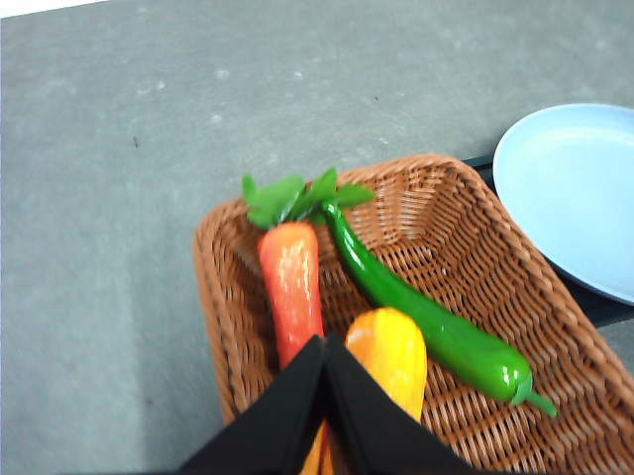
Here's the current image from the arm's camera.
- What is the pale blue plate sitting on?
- The pale blue plate is sitting on something flat and black.
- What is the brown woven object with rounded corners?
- It is a wicker basket.
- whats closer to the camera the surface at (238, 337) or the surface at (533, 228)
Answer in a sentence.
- When the surface at (238, 337) and the surface at (533, 228) are compared by distance to the camera, the closer is the surface at (238, 337).
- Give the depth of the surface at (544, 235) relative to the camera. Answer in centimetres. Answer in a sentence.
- The estimated depth of the surface at (544, 235) from the camera is 34.8 cm.
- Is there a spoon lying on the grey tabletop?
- No, there isn't.
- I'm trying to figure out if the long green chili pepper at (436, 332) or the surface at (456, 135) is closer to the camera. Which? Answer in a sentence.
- Measured from the camera, the closer of the long green chili pepper at (436, 332) and the surface at (456, 135) is the long green chili pepper at (436, 332).
